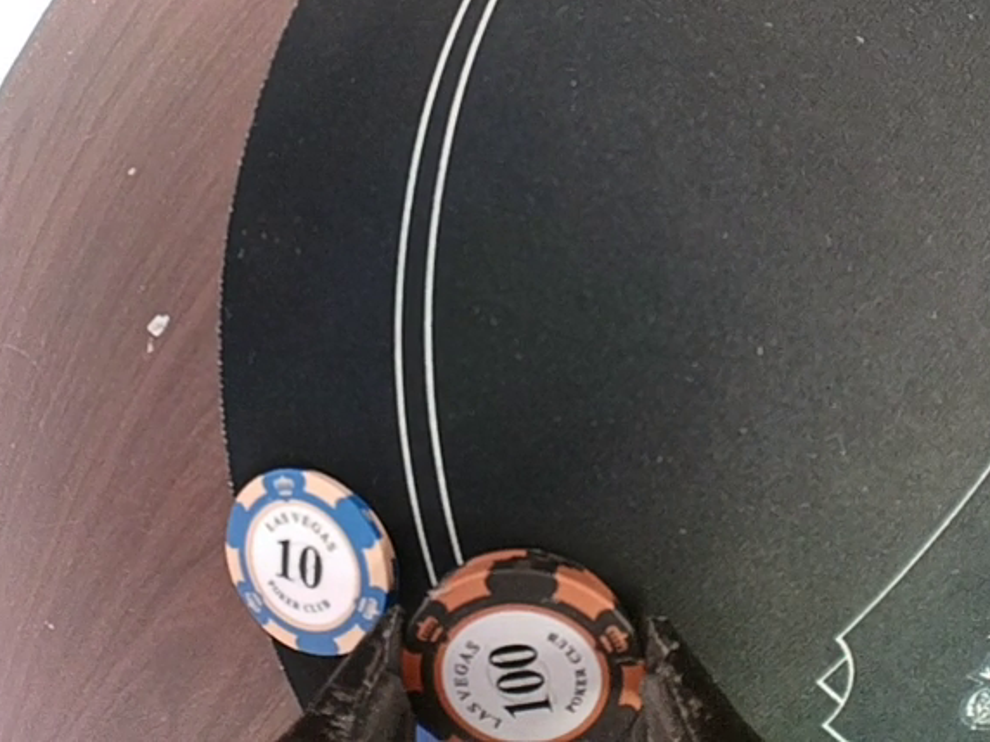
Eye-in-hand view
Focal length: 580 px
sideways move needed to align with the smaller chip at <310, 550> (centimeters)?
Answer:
4.2 left
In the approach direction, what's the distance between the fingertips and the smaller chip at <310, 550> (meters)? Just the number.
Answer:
0.016
